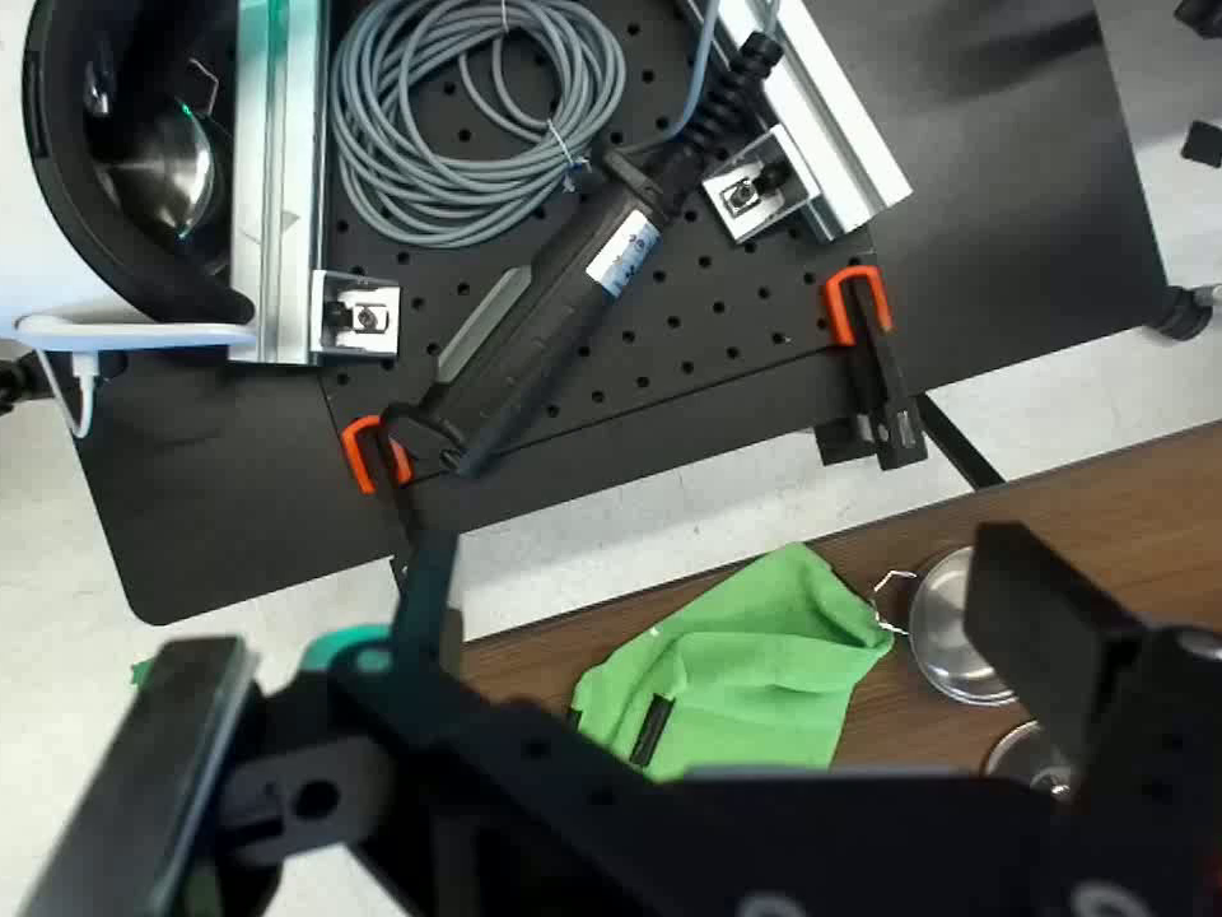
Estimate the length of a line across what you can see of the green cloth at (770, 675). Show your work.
Real size ≈ 16.6 cm
Edge pixels: (654, 750), (872, 611)
Apparent size = √((872 − 654)² + (750 − 611)²) = 259 px
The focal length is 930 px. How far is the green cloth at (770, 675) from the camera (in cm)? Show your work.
Distance = focal length × real size / apparent size = 930 × 16.6 / 259 = 59.6 cm
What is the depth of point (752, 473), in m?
1.354
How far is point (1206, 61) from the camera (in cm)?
134.7
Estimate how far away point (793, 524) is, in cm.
136.1
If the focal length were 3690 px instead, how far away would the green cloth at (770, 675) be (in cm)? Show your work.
Distance = focal length × real size / apparent size = 3690 × 16.6 / 259 = 236.5 cm
